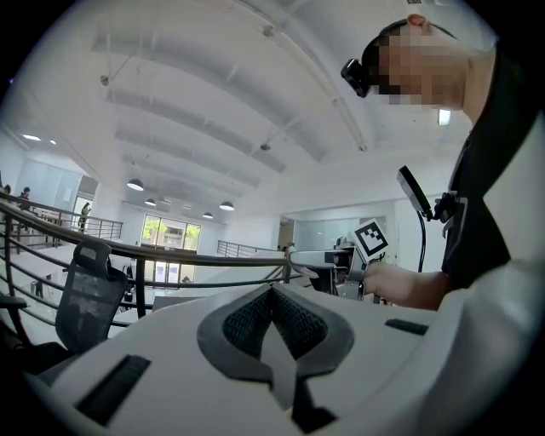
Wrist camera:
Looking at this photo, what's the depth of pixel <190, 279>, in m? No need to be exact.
about 6.94 meters

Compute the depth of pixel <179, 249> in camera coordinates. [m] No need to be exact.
about 6.06 meters

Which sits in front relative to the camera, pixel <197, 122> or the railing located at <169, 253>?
the railing located at <169, 253>

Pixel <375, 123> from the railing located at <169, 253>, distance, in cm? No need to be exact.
about 357 centimeters

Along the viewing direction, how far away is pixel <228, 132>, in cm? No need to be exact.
about 290 centimeters

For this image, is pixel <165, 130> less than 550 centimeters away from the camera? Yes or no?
yes

